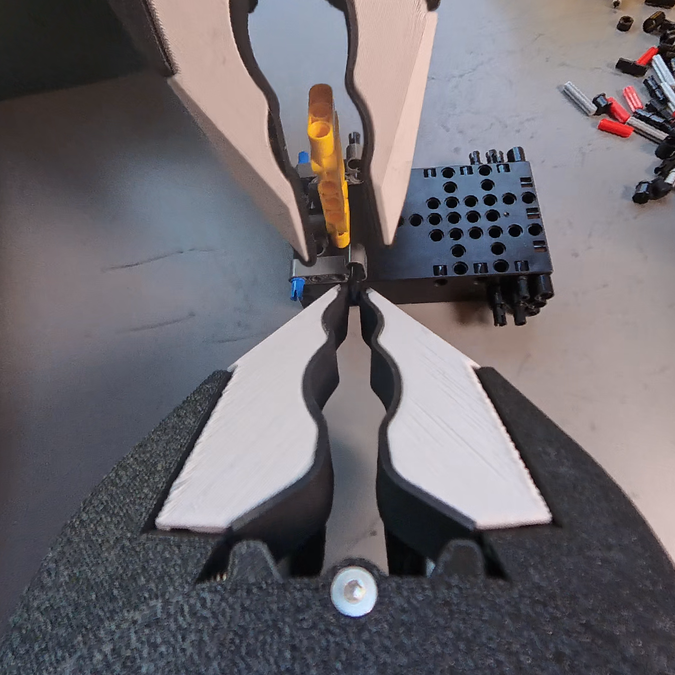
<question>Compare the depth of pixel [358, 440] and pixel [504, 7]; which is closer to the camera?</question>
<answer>pixel [358, 440]</answer>
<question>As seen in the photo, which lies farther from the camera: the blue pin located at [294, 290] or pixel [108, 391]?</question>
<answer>pixel [108, 391]</answer>
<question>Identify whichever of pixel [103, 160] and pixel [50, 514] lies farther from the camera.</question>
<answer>pixel [103, 160]</answer>
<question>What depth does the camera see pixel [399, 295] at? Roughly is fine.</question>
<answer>17 cm</answer>
